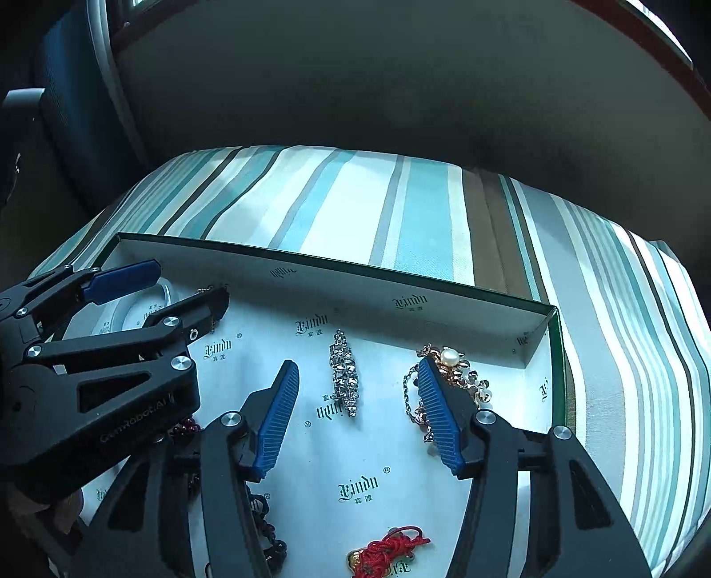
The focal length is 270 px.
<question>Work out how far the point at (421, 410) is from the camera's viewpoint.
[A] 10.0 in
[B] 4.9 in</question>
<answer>B</answer>
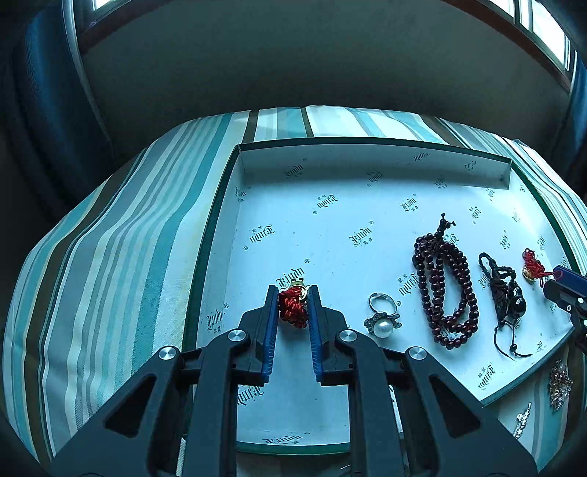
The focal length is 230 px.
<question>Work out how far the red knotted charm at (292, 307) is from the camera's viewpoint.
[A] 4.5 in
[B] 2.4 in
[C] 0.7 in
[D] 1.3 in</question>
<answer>A</answer>
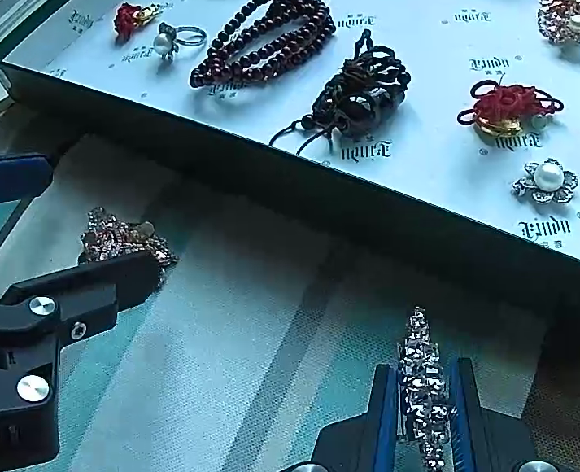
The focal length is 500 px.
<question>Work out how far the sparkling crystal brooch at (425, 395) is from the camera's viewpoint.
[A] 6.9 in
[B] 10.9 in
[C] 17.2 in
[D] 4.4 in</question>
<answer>D</answer>
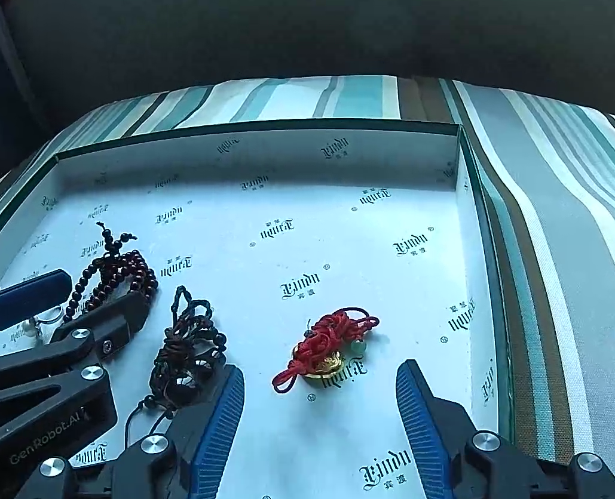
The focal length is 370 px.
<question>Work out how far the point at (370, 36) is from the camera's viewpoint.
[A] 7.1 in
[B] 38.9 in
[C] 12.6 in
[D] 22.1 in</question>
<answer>D</answer>
